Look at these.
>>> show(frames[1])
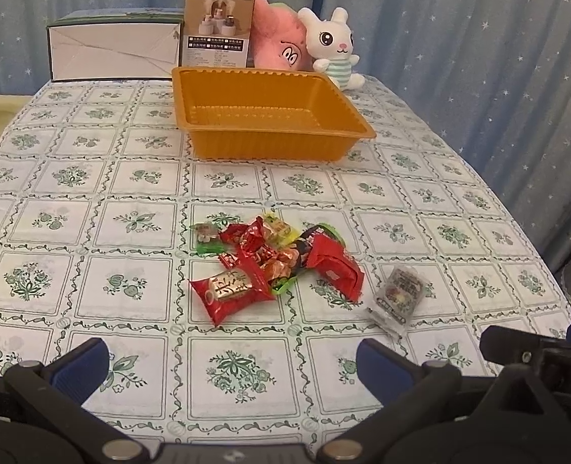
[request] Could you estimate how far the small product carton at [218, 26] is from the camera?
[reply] 65.9 centimeters.
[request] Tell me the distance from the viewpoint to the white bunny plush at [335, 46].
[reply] 70.8 centimeters.
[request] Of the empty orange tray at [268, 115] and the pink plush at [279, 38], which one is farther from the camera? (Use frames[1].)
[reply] The pink plush.
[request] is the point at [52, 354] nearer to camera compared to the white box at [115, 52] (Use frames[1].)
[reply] Yes.
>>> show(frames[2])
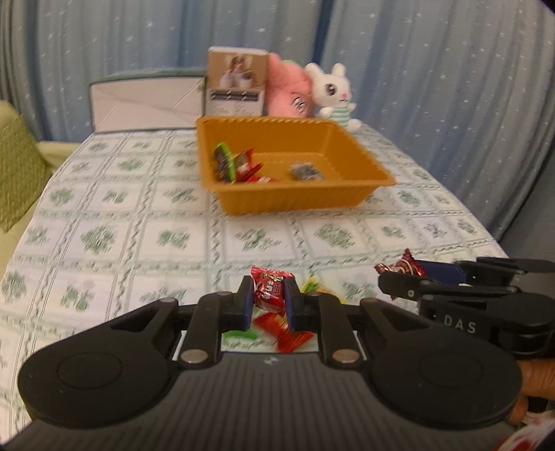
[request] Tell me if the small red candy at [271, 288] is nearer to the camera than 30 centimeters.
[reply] Yes.
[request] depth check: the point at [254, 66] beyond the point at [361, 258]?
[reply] Yes.
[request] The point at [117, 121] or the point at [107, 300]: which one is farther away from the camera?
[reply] The point at [117, 121].
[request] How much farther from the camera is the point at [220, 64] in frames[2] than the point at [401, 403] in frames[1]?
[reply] 40.6 centimeters.
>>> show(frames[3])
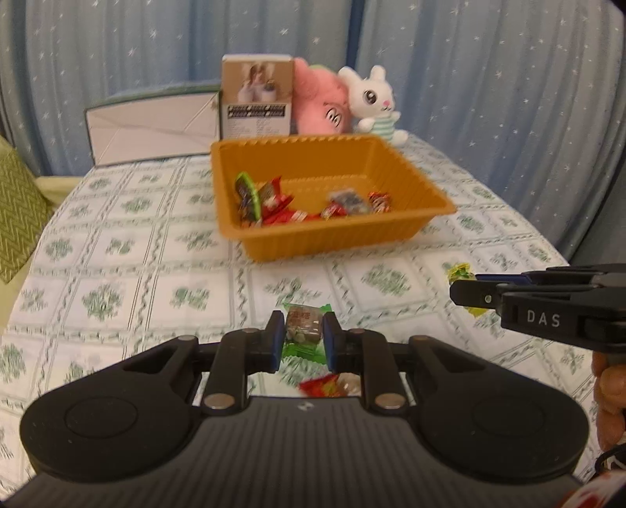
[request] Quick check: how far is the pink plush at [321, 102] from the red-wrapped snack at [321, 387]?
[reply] 51.8 centimeters.
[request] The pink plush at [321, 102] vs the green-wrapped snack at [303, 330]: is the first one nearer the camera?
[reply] No.
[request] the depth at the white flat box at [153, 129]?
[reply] 45.6 centimeters.
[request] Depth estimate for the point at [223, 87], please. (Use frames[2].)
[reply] 51.7 centimeters.
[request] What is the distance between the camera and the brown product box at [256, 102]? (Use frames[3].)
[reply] 49.5 centimeters.
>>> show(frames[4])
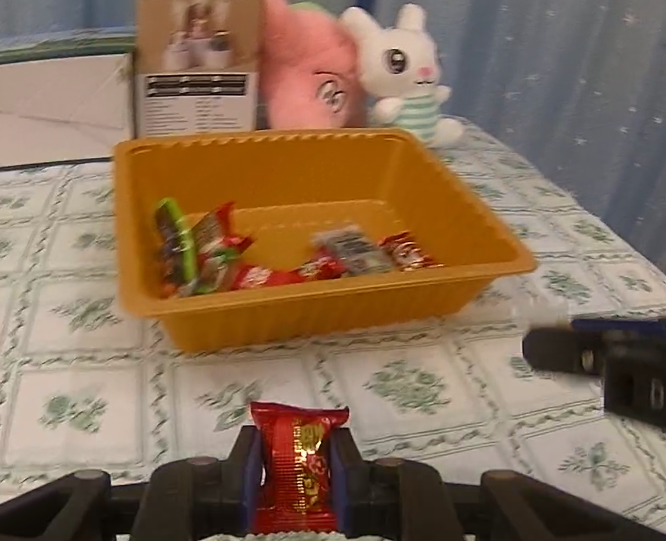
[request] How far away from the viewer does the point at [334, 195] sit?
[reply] 47.9 centimeters.
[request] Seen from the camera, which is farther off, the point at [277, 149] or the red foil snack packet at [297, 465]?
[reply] The point at [277, 149].
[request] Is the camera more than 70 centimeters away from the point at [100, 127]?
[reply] No.
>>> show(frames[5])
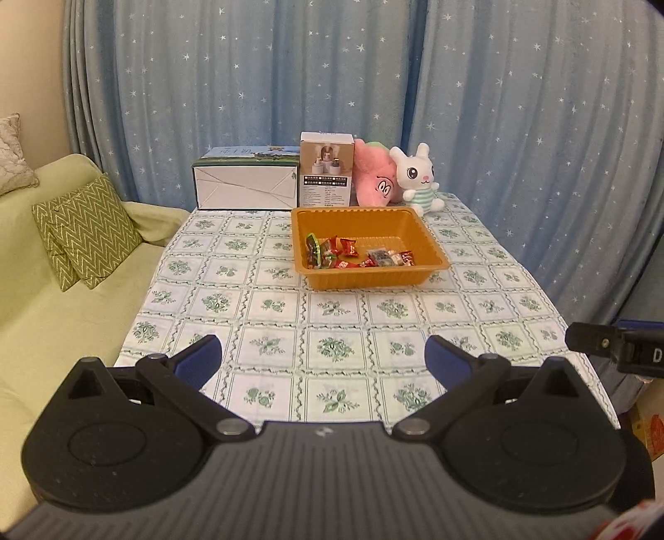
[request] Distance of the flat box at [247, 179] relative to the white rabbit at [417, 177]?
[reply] 42.9 centimeters.
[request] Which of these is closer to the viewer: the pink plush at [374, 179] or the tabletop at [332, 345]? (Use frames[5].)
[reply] The tabletop.
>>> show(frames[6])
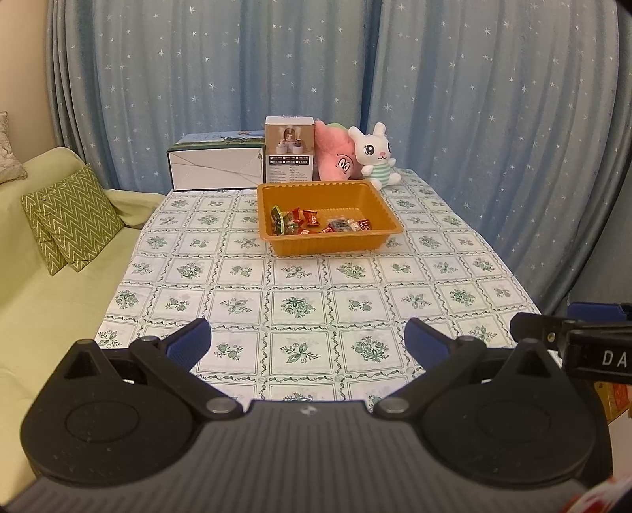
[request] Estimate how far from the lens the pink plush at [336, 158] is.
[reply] 80.3 centimeters.
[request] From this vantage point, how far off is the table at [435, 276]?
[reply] 53.8 centimeters.
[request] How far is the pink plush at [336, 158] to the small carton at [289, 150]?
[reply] 13.4 centimeters.
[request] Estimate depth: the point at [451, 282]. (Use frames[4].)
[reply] 33.6 centimeters.
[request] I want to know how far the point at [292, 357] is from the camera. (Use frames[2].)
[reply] 6.0 centimeters.
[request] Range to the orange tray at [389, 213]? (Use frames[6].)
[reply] 59.5 centimeters.
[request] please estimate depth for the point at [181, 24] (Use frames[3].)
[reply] 59.9 centimeters.
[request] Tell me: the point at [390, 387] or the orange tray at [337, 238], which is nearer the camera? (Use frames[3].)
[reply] The point at [390, 387].
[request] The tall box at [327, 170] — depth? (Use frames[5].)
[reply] 75.7 centimeters.
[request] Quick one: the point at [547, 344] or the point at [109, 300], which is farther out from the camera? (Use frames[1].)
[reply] The point at [109, 300].
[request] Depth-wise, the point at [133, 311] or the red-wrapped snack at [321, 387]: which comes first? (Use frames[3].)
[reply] The red-wrapped snack at [321, 387].
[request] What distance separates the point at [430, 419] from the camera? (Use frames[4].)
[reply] 29.7 centimeters.
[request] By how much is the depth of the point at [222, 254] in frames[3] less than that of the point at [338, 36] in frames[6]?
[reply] 43.6 centimeters.
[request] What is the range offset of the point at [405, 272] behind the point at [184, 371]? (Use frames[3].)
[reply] 24.1 centimeters.
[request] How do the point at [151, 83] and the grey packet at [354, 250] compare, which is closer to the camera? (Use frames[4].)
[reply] The grey packet at [354, 250].
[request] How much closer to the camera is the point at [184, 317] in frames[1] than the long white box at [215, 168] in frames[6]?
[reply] 44.8 centimeters.
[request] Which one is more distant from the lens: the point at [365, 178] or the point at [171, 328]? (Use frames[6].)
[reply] The point at [365, 178].
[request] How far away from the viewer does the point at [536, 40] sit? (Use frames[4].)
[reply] 80.5 centimeters.
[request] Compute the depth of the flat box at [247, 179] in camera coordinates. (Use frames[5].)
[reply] 73.9 centimeters.
